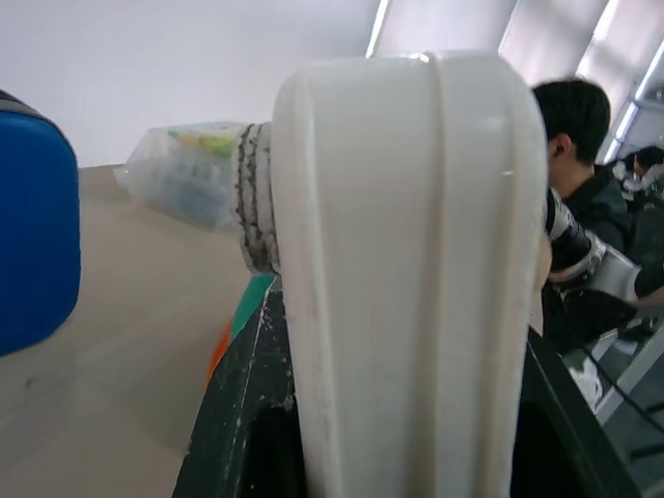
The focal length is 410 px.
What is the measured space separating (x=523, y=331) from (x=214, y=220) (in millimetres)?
564

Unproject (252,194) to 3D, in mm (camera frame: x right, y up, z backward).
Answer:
(-12, 9, -64)

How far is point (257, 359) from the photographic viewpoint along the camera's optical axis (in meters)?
0.07

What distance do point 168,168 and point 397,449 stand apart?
1.967 ft

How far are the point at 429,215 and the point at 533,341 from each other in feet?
0.11

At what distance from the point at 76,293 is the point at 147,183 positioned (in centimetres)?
27.0

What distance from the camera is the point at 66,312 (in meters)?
0.35

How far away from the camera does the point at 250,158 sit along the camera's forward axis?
64mm

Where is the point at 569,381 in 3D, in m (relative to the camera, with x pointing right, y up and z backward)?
(0.039, -0.021, -0.066)

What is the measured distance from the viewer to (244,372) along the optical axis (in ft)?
0.21

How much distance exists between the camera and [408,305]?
0.191 feet

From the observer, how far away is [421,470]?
61 mm

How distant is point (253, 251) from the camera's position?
6.4cm

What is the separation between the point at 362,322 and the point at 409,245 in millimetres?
13

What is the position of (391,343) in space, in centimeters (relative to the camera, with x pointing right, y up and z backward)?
(0.8, -1.3, -5.8)

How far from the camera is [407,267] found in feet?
0.19

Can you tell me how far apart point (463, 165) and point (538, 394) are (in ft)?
0.13

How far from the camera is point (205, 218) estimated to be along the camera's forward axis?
0.59 metres
